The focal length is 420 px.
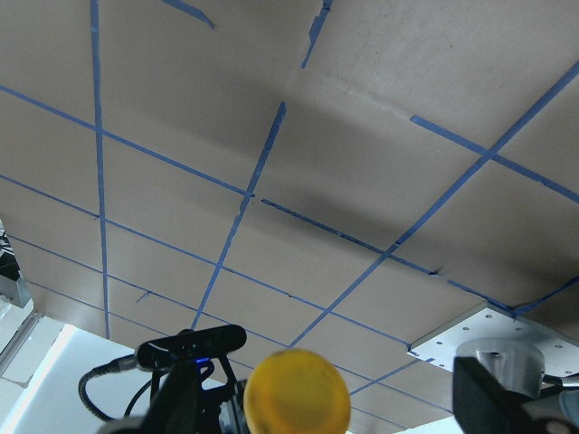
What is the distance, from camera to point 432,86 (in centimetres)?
43.4

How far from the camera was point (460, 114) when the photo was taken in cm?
45.1

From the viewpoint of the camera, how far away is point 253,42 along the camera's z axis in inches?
17.60

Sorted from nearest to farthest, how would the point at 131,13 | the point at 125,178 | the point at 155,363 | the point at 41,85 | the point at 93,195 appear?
the point at 155,363
the point at 131,13
the point at 41,85
the point at 125,178
the point at 93,195

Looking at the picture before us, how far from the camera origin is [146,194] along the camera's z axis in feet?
2.301

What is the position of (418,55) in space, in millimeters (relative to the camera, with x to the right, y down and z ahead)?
(122, -157, 414)

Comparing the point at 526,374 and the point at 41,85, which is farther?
the point at 526,374

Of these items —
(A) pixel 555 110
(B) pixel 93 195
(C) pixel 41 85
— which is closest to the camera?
(A) pixel 555 110

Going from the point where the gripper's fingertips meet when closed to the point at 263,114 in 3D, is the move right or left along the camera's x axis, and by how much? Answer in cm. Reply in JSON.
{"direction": "left", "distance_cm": 4.9}

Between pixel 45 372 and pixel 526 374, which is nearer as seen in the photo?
pixel 526 374

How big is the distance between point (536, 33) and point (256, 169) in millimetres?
361

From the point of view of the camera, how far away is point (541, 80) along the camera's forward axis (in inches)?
15.84

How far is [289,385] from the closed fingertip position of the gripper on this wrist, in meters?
0.075

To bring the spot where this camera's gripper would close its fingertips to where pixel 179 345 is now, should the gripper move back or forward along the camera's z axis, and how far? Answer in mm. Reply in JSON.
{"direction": "forward", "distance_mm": 178}

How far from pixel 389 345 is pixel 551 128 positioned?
59.4 centimetres

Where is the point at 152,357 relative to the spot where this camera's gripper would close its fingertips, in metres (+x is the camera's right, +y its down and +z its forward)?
(-0.128, 0.058, 0.184)

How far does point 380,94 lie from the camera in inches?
17.97

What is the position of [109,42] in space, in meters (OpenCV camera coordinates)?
(-0.219, -0.203, 0.491)

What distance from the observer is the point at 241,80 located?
0.486 m

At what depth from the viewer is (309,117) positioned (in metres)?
0.502

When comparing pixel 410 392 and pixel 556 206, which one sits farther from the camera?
pixel 410 392

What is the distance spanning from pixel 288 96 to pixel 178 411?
1.362 ft

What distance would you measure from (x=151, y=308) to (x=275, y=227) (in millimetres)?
553

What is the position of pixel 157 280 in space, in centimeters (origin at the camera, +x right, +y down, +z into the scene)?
(-30.5, 14.8, 93.3)

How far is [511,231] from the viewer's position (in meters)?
0.560

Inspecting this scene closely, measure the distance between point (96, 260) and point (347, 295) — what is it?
0.568 meters

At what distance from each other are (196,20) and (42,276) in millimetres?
918
